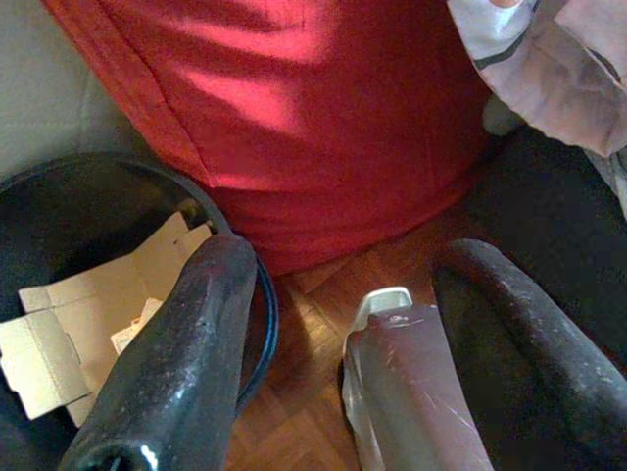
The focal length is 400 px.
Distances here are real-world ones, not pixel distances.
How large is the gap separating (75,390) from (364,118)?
1.322 feet

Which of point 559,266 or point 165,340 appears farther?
point 559,266

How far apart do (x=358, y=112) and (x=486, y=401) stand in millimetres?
289

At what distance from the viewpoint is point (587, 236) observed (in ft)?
1.313

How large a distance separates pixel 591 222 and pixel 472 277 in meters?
0.385

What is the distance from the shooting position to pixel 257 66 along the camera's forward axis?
259 mm

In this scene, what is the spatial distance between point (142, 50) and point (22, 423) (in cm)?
36.5

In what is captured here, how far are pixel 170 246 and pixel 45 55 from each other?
0.684 ft

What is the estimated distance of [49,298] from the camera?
43.9 cm

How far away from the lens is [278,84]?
0.914ft

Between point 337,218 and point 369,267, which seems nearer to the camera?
point 337,218

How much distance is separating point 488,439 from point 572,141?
30.5 centimetres

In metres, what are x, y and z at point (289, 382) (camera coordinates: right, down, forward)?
(-0.034, 0.210, 0.567)

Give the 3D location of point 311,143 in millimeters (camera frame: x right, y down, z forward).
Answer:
(-2, -78, 341)

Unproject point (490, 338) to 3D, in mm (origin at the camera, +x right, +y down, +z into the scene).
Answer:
(33, 19, 74)

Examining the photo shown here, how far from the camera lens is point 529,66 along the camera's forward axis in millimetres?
269

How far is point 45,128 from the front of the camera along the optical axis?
35.8 centimetres

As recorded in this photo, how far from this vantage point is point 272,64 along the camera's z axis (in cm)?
26.3

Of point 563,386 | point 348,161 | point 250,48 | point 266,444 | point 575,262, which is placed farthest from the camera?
point 266,444

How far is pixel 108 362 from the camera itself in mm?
442

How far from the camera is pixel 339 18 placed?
0.839 feet

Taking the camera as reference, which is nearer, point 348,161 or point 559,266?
point 348,161

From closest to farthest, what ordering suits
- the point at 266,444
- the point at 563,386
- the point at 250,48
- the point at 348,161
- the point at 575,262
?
the point at 563,386 < the point at 250,48 < the point at 348,161 < the point at 575,262 < the point at 266,444
